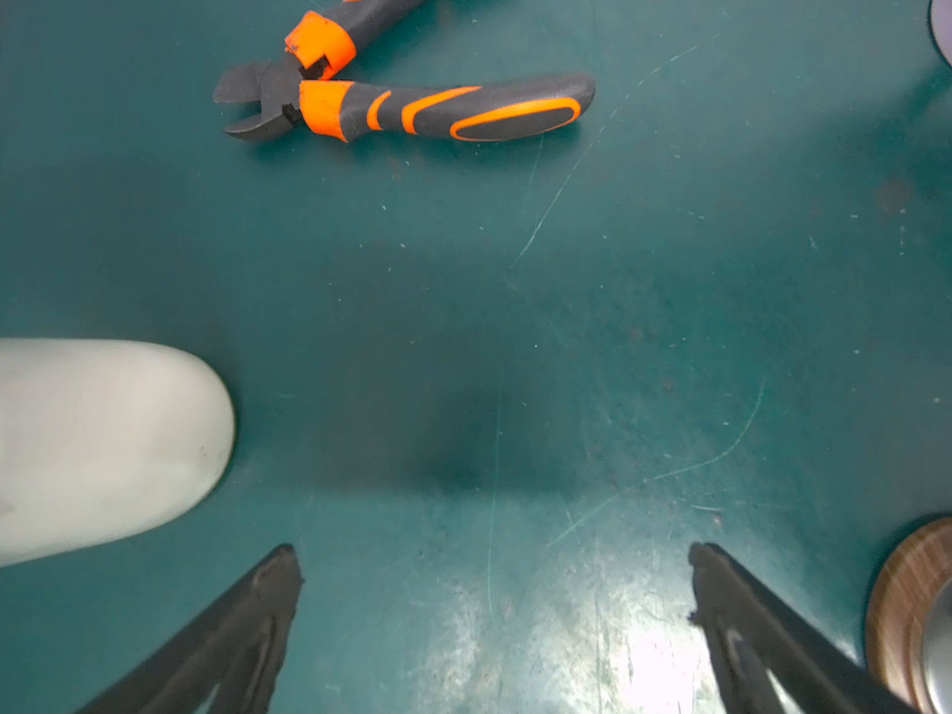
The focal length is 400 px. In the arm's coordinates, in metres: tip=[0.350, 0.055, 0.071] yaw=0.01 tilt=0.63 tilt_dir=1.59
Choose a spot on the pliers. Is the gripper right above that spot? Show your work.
Pliers: pixel (495, 112)
Where the gripper would land: (493, 515)
Offset right in the image ≈ 0.001 m
Offset up in the image ≈ 0.144 m
Image right, in the arm's axes = (cos(yaw), sin(yaw)) = (cos(0.01), sin(0.01)) = (1.000, 0.010)
Image up, in the arm's axes = (-sin(yaw), cos(yaw)) = (-0.010, 1.000)
Move = offset right × image right + offset up × image up = 0.001 × (1.000, 0.010) + 0.144 × (-0.010, 1.000) = (0.000, 0.144) m
Target = tip + move = (0.350, 0.055) + (0.000, 0.144) = (0.350, 0.199) m
Length of the move = √(0.000² + 0.144²) = 0.144 m
Lined up (within 0.02 m)? 0.144 ≥ 0.02, so no
